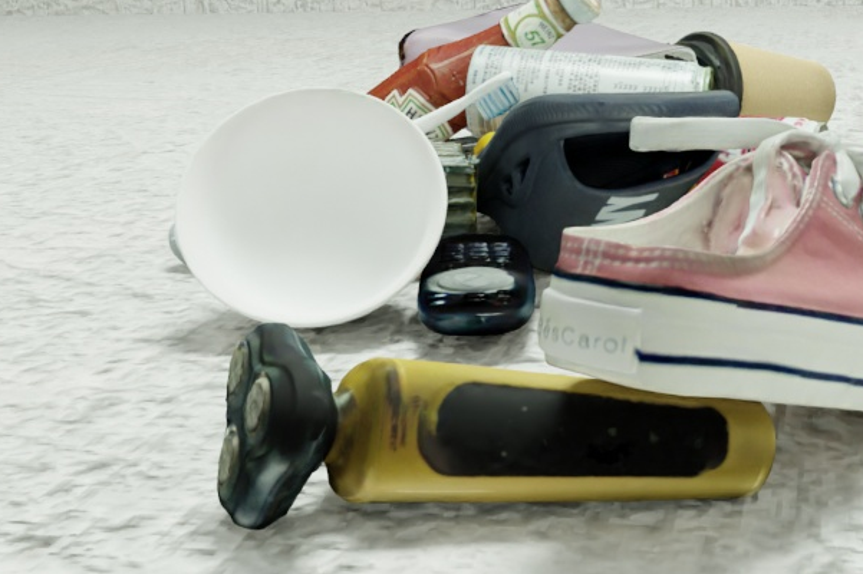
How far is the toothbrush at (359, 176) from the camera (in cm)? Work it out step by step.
Opposite edges: (175, 253), (509, 75)
Actual size across the view ≈ 18.9 cm
Size in the image = sqrt((509 - 175)^2 + (253 - 75)^2) = 378 px
Focal length ≈ 1320 px
Depth = focal length * actual size / size in the image = 1320 * 18.9 / 378 = 66.0 cm
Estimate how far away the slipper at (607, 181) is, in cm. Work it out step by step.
Opposite edges: (496, 228), (735, 95)
Actual size across the view ≈ 14.6 cm
Size in the image = sqrt((735 - 496)^2 + (228 - 95)^2) = 274 px
Depth = focal length * actual size / size in the image = 1320 * 14.6 / 274 = 70.3 cm
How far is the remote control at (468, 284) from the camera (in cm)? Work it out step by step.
Opposite edges: (418, 284), (535, 284)
Actual size across the view ≈ 5.3 cm
Size in the image = 535 - 418 = 117 px
Depth = focal length * actual size / size in the image = 1320 * 5.3 / 117 = 59.8 cm
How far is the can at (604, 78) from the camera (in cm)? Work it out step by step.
Opposite edges: (466, 119), (711, 71)
Actual size across the view ≈ 15.3 cm
Size in the image = sqrt((711 - 466)^2 + (119 - 71)^2) = 250 px
Depth = focal length * actual size / size in the image = 1320 * 15.3 / 250 = 80.8 cm
